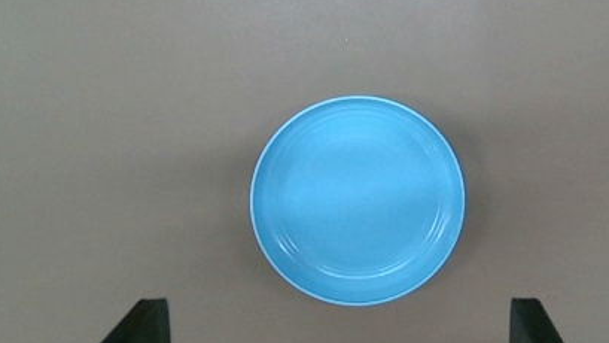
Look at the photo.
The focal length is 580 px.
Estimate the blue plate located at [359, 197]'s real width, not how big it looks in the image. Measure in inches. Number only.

7.8

